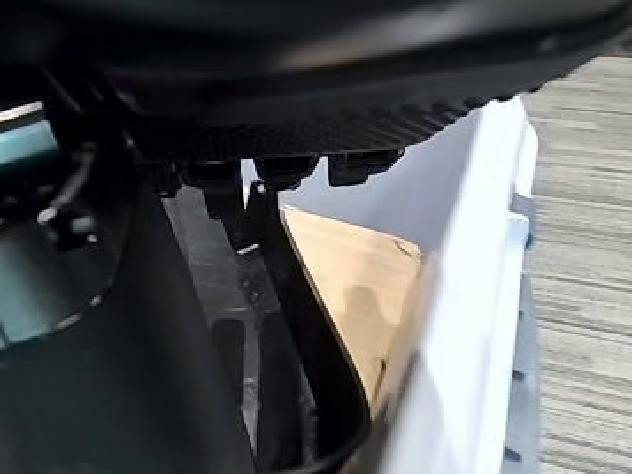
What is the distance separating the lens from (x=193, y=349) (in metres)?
0.067

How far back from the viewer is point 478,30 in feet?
0.185

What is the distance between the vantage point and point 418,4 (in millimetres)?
53

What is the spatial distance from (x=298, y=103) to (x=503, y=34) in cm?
2.1

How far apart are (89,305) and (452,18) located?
0.148ft

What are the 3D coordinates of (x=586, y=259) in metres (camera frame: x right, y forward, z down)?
(0.428, 0.952, 0.038)

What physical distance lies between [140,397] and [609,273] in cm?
99.2

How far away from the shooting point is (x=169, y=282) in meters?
0.064

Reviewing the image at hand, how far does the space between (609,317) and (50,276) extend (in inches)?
36.26

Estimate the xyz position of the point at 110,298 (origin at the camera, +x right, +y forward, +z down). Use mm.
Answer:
(-22, 55, 6)

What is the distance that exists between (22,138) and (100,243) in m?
0.013

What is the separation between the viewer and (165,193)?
7.6cm

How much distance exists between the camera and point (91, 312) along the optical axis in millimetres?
53

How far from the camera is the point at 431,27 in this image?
0.055 meters

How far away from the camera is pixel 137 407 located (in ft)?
0.192

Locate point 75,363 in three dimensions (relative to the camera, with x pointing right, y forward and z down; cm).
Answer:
(-2.5, 5.3, 1.3)

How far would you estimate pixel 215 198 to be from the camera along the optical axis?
0.177m
